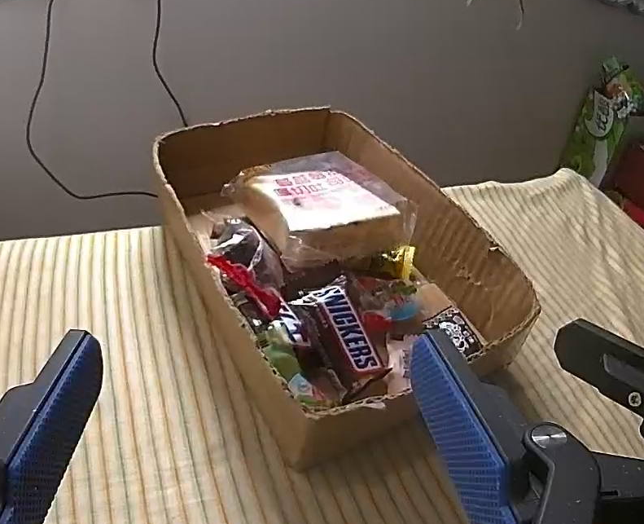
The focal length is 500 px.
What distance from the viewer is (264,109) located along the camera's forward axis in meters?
0.67

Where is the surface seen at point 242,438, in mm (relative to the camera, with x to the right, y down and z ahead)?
(-41, 97, 260)

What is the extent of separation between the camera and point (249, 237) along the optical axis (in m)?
0.29

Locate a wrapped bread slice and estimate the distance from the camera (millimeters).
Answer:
(323, 203), 322 millimeters

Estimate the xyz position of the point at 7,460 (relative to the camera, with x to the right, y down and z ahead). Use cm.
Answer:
(-5.1, 3.5, 6.7)

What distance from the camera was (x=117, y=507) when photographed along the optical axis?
0.22 m

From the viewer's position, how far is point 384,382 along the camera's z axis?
288 millimetres

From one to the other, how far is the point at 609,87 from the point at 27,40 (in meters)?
0.98

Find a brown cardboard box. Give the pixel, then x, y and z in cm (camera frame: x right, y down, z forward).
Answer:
[486,249], at (11.0, -0.6, 32.1)

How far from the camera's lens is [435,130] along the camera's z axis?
2.648ft

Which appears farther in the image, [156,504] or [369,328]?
[369,328]

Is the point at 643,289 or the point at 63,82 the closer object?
the point at 643,289

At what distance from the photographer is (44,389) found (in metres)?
0.09

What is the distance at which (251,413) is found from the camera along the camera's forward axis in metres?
0.27

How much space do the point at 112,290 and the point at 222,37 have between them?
0.40 meters

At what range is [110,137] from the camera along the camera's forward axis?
0.60 metres

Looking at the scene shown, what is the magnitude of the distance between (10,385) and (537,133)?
3.101 ft

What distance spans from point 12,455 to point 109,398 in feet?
0.69

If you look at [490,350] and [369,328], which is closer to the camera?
[490,350]
